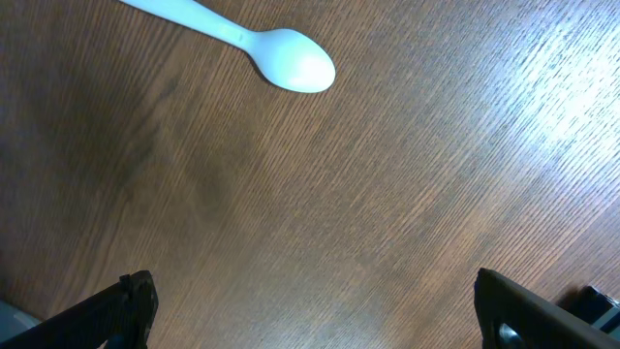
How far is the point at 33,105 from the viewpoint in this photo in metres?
0.228

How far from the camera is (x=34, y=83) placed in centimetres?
22.4

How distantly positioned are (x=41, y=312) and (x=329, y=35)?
350 millimetres

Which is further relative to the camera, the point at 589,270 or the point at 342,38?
the point at 589,270

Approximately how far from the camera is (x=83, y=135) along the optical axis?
23.1 cm

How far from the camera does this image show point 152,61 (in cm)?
20.9

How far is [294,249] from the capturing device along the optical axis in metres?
0.238

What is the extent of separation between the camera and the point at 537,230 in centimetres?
21.2

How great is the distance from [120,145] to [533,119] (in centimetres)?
28.0

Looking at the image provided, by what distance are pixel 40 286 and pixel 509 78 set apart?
1.328 feet

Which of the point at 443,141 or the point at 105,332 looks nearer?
the point at 105,332

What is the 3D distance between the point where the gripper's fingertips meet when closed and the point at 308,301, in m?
0.170

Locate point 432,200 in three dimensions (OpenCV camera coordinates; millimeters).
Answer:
(86, 18, 215)

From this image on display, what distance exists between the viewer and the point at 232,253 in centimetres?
24.6

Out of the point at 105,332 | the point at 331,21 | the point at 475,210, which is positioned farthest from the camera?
the point at 475,210

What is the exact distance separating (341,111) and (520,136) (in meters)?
0.114

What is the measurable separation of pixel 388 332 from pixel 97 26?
0.307 metres

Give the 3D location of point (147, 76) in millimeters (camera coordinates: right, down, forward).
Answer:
(-108, -66, 213)

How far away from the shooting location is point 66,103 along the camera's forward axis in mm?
225

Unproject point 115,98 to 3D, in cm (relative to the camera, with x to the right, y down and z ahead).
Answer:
(-13.5, -5.3, 22.0)

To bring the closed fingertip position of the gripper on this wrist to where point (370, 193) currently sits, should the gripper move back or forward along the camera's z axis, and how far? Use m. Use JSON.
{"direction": "forward", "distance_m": 0.123}

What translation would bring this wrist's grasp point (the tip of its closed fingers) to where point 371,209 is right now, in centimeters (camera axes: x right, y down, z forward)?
(4.6, -0.9, 12.7)

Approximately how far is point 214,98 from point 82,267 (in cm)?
19.3

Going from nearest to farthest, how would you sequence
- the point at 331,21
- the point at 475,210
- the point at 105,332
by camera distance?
the point at 105,332, the point at 331,21, the point at 475,210

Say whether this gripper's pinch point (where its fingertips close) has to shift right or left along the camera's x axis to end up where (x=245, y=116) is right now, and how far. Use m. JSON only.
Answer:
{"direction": "left", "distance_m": 0.041}

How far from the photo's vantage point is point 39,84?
223mm
